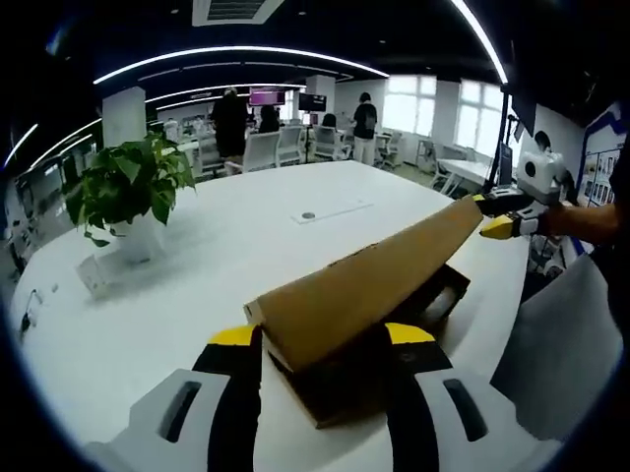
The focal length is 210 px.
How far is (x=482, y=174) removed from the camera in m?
1.733

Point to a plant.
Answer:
(128, 187)

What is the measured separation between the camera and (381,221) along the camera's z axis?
60.4 centimetres

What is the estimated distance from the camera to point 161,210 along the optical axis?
1.036 feet

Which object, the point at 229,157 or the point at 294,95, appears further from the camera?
the point at 294,95

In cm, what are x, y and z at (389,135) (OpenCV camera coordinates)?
(158.2, -232.5, 435.7)

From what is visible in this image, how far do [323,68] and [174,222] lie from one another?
635.8 centimetres

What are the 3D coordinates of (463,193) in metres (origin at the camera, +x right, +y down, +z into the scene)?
(1.804, -0.517, 2.193)

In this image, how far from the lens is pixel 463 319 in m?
0.300

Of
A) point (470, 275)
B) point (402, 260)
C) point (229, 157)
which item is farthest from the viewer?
point (229, 157)

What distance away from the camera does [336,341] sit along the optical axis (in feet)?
0.321

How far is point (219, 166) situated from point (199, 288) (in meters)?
2.836

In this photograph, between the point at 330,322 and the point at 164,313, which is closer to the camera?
the point at 330,322

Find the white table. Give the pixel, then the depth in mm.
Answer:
(246, 236), 506 mm

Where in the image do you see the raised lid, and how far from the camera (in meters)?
[369, 280], 0.120 meters

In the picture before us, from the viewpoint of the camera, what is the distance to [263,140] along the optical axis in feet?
6.223

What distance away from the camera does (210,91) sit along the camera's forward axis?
4.554m

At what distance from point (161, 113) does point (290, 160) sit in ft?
17.256

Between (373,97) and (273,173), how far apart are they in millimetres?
5841

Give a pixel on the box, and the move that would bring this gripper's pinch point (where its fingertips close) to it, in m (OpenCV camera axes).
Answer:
(346, 382), offset (0.035, 0.143, 0.095)

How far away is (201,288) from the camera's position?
345mm
